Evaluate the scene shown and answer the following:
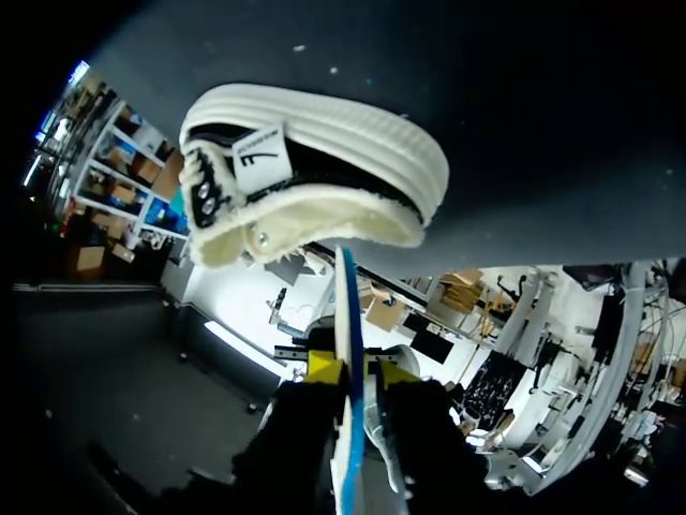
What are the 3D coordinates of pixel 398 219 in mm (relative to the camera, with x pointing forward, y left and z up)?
(106, -20, 27)

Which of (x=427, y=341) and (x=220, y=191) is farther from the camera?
(x=427, y=341)

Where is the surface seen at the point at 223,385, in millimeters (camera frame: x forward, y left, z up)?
(2898, 2217, -1835)

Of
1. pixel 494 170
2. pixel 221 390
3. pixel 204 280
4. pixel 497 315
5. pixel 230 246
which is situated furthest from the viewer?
pixel 204 280

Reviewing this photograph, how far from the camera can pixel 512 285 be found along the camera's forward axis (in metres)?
2.00

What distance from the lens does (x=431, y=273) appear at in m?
0.38

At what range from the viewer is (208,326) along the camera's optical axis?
305.8cm

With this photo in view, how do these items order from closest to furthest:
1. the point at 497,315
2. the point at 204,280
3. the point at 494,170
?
the point at 494,170
the point at 497,315
the point at 204,280

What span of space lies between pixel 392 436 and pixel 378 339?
133.43 inches

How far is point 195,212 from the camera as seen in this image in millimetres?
112

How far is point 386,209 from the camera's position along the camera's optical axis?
102 millimetres

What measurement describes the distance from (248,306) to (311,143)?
3.77m

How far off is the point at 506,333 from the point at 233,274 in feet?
12.59

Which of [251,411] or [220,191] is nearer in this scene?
[220,191]

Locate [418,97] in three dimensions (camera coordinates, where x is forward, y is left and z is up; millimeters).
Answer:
(75, -27, 79)

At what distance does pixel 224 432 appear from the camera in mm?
2308

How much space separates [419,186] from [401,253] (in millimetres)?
271

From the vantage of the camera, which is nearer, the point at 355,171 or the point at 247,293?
the point at 355,171

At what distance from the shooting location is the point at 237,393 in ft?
9.60

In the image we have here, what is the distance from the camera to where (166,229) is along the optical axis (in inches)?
95.01

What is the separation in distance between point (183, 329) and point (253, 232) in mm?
4322

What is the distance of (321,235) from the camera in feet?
0.55

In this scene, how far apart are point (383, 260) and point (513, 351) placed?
4.976ft
